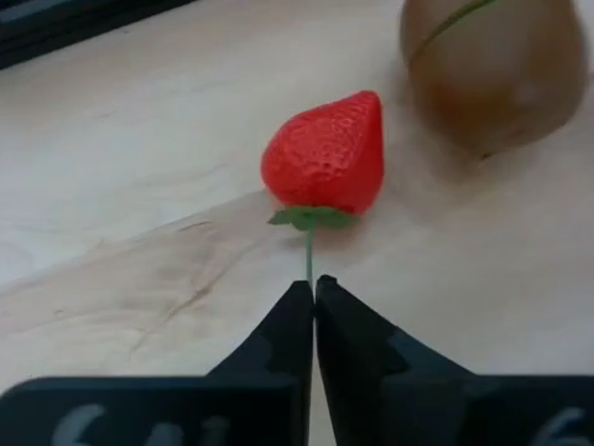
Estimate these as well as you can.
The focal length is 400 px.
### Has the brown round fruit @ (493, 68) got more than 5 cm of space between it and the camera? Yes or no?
Yes

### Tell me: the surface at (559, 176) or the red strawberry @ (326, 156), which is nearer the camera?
red strawberry @ (326, 156)

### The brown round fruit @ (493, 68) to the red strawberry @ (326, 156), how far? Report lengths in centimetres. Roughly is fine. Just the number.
5

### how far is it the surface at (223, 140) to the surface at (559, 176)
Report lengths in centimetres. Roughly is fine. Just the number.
12

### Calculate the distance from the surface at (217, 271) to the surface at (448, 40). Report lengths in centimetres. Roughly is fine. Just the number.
10

